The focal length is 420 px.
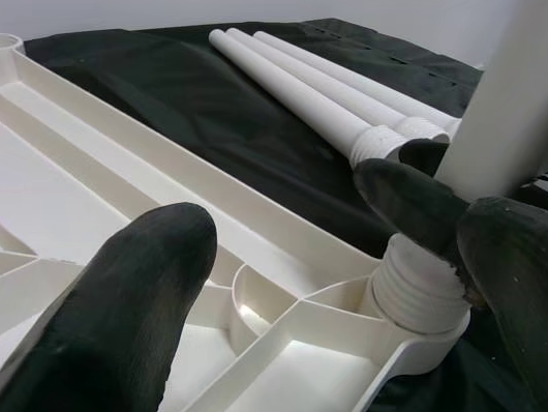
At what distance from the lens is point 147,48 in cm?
44.8

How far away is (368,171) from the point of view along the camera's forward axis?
0.621 feet

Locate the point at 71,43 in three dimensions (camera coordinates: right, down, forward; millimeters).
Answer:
(-204, -164, 424)

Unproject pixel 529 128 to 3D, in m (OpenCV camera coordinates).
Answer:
(0.099, -0.030, 0.152)

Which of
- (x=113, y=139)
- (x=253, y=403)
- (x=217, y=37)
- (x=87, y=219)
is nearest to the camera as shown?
(x=253, y=403)

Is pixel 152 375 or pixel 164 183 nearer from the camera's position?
pixel 152 375

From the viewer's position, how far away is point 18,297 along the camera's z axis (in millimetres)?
188

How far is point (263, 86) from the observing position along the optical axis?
0.425m

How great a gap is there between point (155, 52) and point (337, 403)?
0.396 metres

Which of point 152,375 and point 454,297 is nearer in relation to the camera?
point 152,375

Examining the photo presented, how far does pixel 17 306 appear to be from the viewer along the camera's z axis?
18.9cm

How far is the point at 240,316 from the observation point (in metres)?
0.201

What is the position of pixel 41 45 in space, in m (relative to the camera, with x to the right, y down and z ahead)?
(-0.229, -0.159, 0.415)

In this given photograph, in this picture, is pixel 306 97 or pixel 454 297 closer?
pixel 454 297

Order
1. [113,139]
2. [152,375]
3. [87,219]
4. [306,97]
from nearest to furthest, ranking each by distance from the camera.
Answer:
[152,375] < [87,219] < [113,139] < [306,97]

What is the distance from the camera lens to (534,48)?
14.0 cm

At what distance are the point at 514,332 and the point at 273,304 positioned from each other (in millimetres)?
145

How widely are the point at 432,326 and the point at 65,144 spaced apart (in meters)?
0.253

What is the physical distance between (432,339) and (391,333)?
20 millimetres

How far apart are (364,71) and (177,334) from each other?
469 mm

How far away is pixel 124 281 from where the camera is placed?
2.60 inches

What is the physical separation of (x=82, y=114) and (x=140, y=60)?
13.4cm

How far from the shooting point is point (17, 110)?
0.305m
